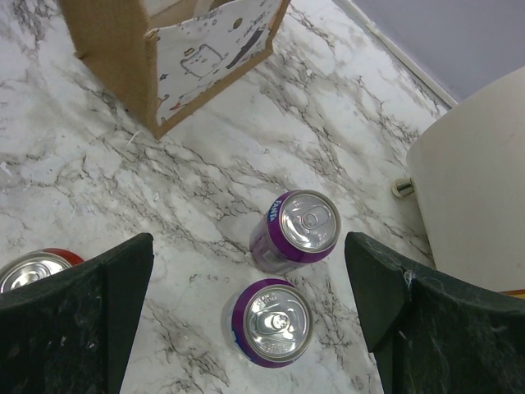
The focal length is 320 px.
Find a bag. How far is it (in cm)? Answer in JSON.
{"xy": [165, 61], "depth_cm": 28.0}
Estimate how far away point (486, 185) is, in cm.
26.8
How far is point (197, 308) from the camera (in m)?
0.33
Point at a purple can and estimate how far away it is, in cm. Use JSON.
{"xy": [298, 233], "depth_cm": 26.2}
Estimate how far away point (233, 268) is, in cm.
35.4
